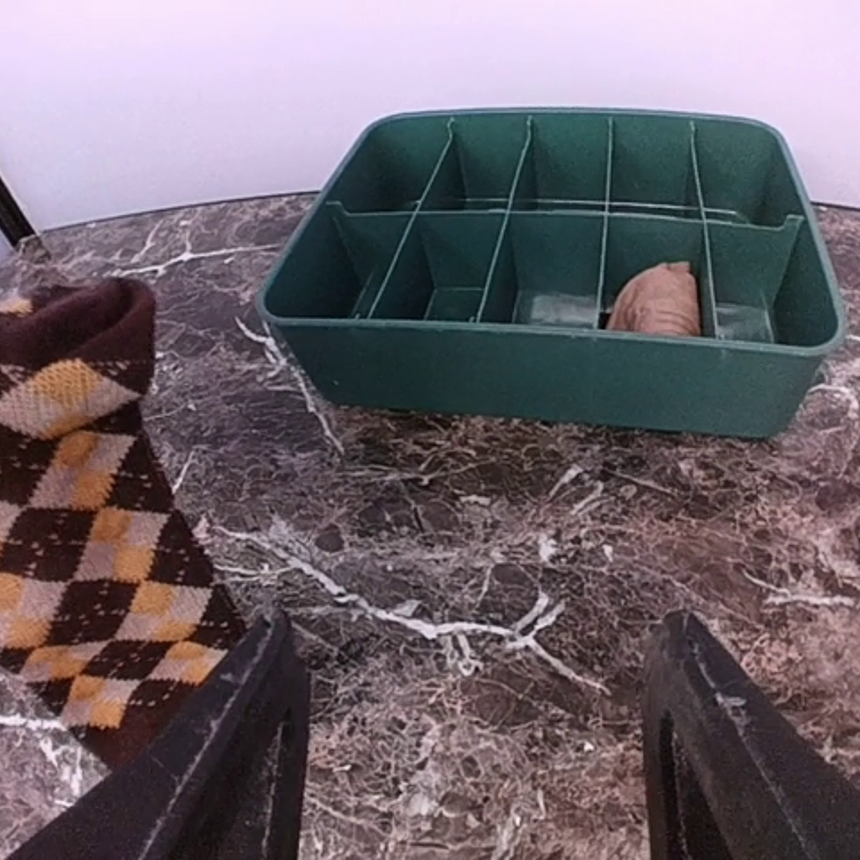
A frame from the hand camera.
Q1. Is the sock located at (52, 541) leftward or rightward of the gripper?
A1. It's left for the sock located at (52, 541).

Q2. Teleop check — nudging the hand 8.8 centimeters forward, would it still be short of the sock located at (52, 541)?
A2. no

